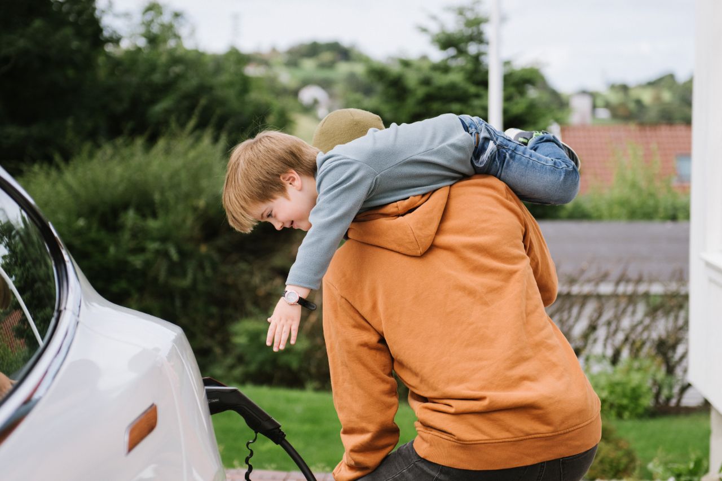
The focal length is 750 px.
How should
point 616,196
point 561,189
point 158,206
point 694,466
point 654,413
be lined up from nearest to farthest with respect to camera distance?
1. point 561,189
2. point 694,466
3. point 654,413
4. point 158,206
5. point 616,196

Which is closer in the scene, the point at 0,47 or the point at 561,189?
the point at 561,189

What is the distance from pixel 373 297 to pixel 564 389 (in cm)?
47

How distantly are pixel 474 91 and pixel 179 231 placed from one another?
29.2ft

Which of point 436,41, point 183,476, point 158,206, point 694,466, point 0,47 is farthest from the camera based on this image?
point 436,41

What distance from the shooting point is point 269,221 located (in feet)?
6.41

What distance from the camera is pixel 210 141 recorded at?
1167 cm

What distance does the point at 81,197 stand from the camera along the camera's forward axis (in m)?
8.66

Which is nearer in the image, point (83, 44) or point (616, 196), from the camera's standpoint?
point (83, 44)

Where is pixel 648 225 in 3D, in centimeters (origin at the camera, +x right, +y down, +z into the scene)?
(591, -31, 1549)

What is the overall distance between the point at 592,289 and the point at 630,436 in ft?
5.26

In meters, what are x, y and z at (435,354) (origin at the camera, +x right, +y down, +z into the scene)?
(0.16, 0.25, 1.66)

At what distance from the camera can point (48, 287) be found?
1671 millimetres

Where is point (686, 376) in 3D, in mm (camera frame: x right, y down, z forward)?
(3050, 1278, 7078)

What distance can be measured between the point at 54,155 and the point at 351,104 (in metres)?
6.22

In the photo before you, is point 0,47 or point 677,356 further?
point 0,47

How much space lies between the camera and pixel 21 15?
494 inches

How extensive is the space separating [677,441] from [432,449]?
4.87 metres

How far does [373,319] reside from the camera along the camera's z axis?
1757mm

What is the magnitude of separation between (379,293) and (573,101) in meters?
50.2

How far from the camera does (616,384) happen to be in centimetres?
654

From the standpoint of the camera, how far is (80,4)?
13469mm

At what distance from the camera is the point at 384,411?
1.87 metres
